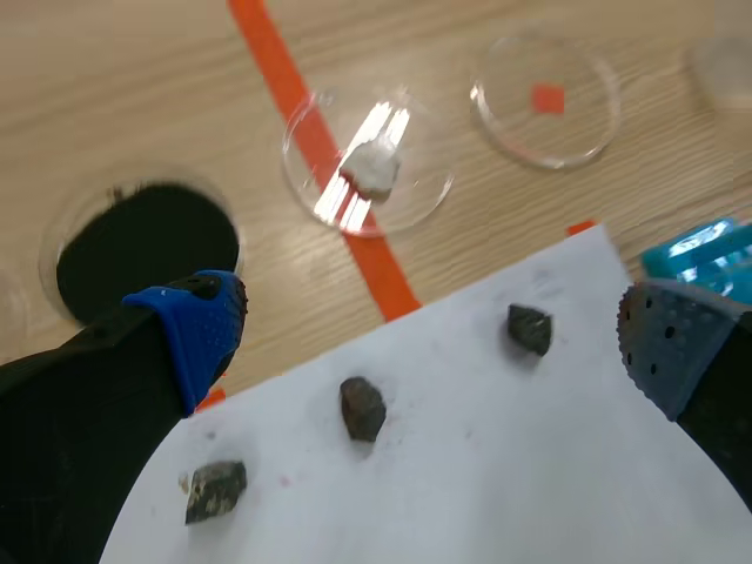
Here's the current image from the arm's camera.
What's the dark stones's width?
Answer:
About 1.9 centimetres.
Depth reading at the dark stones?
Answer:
About 19.7 centimetres.
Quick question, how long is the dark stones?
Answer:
About 2.9 centimetres.
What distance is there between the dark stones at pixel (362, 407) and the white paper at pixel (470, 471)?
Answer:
About 6.3 centimetres.
